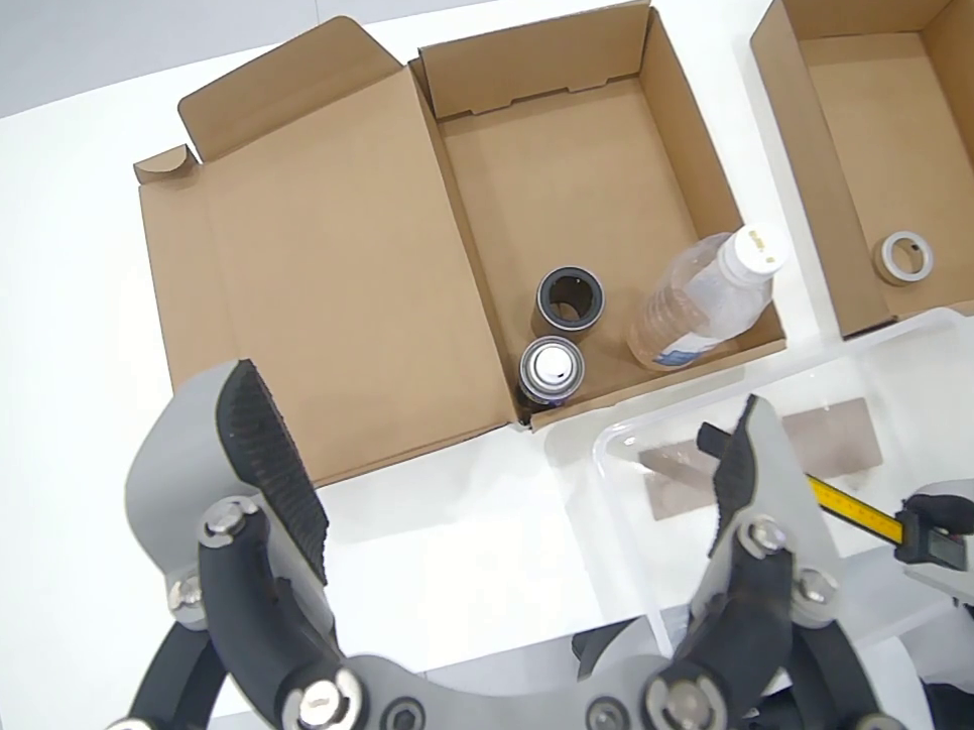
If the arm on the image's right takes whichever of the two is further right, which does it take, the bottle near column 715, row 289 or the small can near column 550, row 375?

the bottle

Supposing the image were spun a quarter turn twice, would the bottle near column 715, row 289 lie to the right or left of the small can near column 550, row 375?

left

